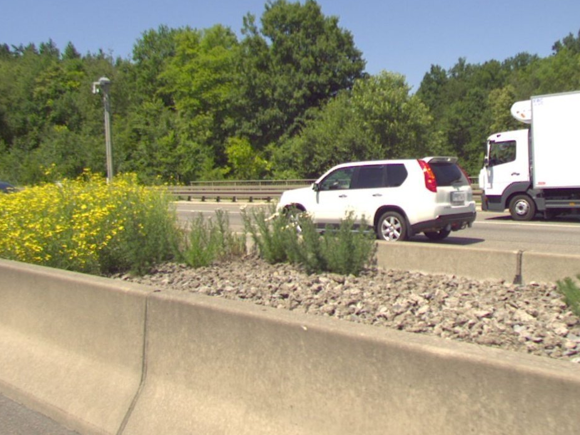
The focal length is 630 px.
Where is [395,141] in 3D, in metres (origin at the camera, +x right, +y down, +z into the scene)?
(5.02, -3.48, 29.19)

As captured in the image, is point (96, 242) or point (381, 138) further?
point (381, 138)

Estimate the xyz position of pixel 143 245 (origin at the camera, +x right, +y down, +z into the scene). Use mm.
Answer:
(-1326, 239, 5879)

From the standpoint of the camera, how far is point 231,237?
651 cm

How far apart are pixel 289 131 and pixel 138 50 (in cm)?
4003

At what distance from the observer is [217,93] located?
166ft

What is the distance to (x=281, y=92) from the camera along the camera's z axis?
35.0 metres

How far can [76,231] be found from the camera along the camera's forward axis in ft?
18.6

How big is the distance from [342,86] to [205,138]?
16.8 m

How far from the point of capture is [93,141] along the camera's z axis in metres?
69.0

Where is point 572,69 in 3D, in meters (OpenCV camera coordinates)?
(31.15, -15.84, 65.89)

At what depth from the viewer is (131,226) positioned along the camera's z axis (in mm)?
5355

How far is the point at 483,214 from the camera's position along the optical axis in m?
10.8

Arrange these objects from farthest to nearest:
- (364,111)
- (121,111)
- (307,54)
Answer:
(121,111)
(307,54)
(364,111)

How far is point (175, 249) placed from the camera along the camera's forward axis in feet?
20.7

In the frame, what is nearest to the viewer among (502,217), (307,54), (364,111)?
(502,217)

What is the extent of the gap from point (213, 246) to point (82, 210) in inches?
45.5

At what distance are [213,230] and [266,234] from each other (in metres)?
0.52

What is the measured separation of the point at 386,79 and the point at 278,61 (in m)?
7.86

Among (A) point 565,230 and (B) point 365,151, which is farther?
(B) point 365,151

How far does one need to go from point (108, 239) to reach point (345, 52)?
33241mm

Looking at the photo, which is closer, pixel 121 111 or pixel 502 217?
pixel 502 217

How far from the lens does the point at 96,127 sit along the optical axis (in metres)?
68.0
